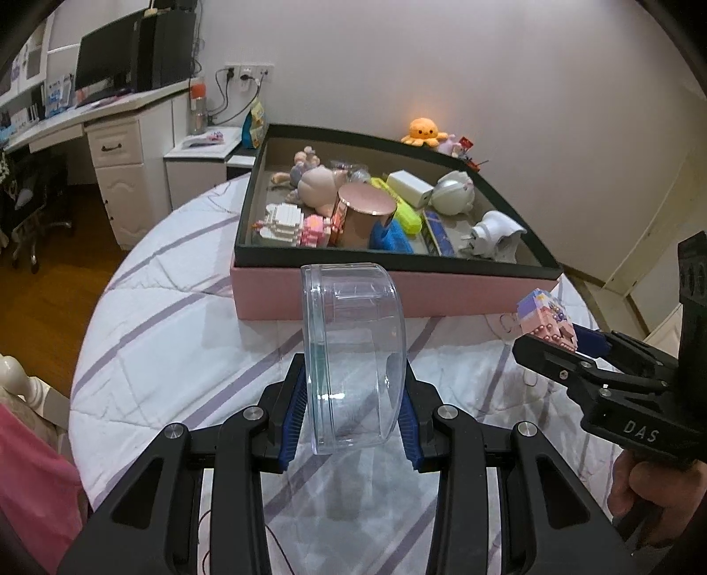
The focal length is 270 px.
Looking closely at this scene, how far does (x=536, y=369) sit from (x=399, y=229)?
0.168m

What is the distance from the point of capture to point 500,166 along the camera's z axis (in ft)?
4.261

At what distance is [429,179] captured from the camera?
350 mm

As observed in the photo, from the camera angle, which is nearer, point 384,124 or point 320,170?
point 320,170

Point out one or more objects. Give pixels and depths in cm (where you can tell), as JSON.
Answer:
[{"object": "rose-gold can", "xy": [360, 217], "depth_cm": 18.1}, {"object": "clear round plastic container", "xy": [354, 350]}, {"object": "monitor", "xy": [106, 62]}, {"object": "box", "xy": [442, 294], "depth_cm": 18.4}]

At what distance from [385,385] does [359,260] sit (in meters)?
0.083

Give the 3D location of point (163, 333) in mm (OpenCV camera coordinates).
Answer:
(-114, 27, 140)

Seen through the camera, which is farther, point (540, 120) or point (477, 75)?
point (540, 120)

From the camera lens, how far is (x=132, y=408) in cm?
10.5

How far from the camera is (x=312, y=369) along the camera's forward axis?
0.075 metres

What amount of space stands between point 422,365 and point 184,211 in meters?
0.250

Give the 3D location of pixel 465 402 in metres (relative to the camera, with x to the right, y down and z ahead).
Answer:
(0.080, 0.075, 0.160)

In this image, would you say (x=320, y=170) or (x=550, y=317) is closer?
(x=550, y=317)

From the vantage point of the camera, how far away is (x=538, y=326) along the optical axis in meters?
0.132

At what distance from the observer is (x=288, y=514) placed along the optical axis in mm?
95

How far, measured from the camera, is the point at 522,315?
14.6 cm

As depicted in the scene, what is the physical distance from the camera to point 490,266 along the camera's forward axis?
17.4 centimetres

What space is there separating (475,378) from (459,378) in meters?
0.015
